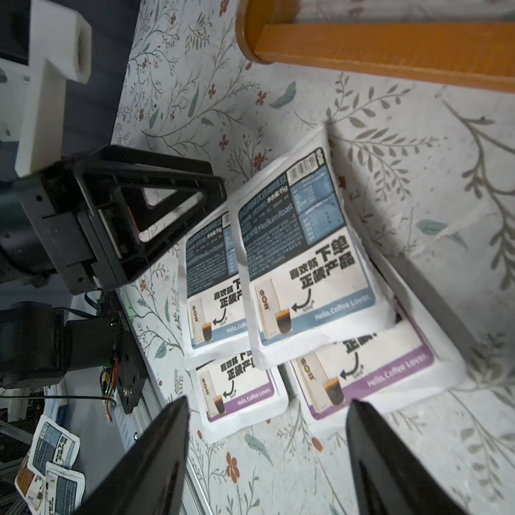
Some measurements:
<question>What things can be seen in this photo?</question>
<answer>There are several printed packets, a floral-patterned surface, an orange-brown wooden piece, black and white robot parts, some wires and dark gripper fingers.</answer>
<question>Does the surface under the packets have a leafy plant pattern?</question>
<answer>Yes, it does.</answer>
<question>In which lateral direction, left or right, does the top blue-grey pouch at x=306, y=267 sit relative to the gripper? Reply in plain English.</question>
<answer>For the top blue-grey pouch at x=306, y=267, it's right.</answer>
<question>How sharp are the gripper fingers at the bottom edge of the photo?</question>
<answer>They look dark and blurry, out of focus compared with the packets.</answer>
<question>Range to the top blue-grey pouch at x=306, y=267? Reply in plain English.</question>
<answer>I'd estimate 6.6in.</answer>
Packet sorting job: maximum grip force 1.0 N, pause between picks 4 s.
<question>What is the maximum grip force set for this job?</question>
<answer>The maximum grip force is 1.0 N.</answer>
